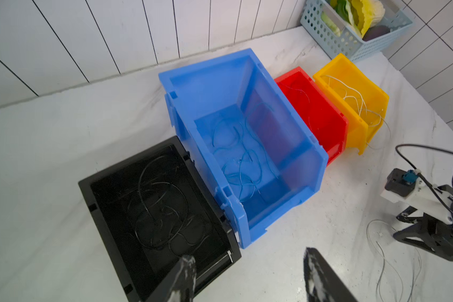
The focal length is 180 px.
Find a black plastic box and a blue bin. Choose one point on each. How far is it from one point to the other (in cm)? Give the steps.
Black plastic box: pixel (174, 231), depth ≈ 26.8 cm
Blue bin: pixel (259, 156), depth ≈ 34.2 cm
Offset across the image ≈ 17.3 cm
Depth offset = 34.2 − 26.8 = 7.4 cm
Total distance = √(offset across the image² + depth offset²) = √(17.3² + 7.4²) = 18.8 cm
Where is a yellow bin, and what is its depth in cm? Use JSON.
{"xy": [345, 70], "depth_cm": 39.5}
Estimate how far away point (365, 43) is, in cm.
42.3
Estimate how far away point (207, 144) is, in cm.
32.8
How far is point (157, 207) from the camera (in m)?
0.273
